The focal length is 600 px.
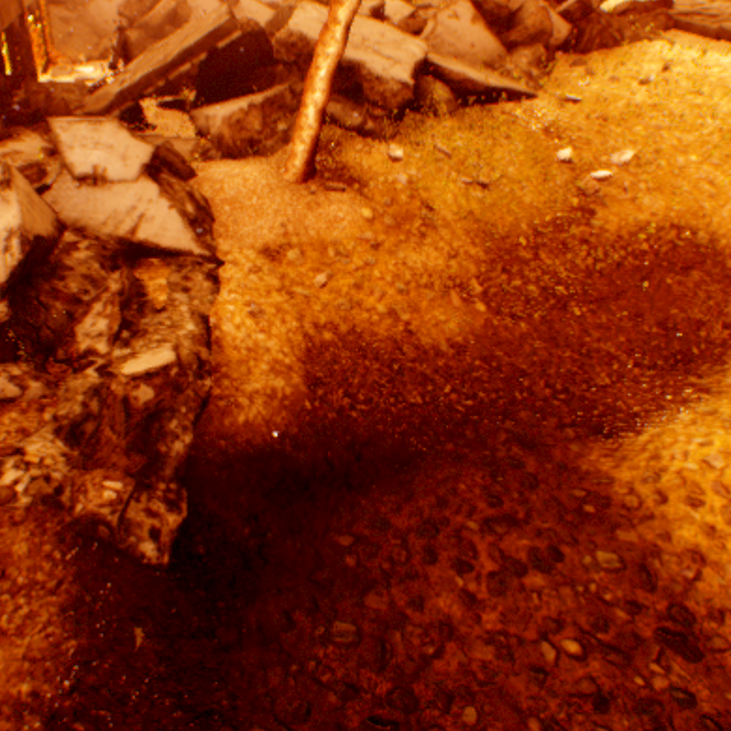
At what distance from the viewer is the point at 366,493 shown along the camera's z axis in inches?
311

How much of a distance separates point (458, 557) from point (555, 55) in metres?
15.0

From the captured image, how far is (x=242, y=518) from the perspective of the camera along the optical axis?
7218mm

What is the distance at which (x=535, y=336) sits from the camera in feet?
33.2

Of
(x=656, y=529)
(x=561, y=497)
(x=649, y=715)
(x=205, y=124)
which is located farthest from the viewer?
(x=205, y=124)

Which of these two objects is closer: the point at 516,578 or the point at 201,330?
the point at 516,578

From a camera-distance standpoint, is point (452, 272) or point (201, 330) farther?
point (452, 272)

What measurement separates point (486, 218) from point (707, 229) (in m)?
4.02

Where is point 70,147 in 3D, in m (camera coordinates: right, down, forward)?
(-4.55, -3.37, 9.00)

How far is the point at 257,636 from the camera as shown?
20.9 feet

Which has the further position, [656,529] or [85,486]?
[656,529]

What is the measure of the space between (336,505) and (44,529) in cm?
338

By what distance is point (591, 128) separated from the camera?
12211 millimetres

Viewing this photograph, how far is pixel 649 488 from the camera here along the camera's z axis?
27.7ft

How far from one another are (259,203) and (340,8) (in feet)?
11.0

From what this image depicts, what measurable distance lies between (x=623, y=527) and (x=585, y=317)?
3.84 metres

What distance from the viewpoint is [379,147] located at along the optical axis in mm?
10926

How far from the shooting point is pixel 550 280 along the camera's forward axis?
1049 cm

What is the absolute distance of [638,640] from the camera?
6703mm

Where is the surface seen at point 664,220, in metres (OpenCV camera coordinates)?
(5.41, -2.65, 11.02)

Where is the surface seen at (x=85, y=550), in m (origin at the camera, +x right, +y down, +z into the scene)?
(-2.77, 1.82, 5.87)

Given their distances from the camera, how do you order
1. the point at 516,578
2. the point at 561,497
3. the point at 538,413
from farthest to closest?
the point at 538,413 > the point at 561,497 > the point at 516,578

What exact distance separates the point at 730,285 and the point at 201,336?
8983 millimetres
